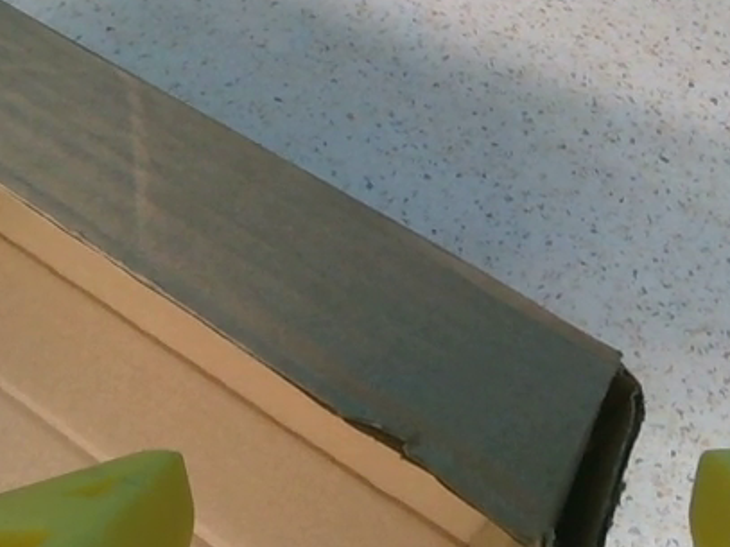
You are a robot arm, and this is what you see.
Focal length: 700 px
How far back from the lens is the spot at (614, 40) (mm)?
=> 360 millimeters.
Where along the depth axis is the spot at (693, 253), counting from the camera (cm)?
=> 31.2 centimeters.
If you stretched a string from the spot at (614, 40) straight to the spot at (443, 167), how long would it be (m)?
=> 0.122 meters.
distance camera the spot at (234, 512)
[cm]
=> 28.1 centimeters.
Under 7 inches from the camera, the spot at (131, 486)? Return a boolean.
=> True
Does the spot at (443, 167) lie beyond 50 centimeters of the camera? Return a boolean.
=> False
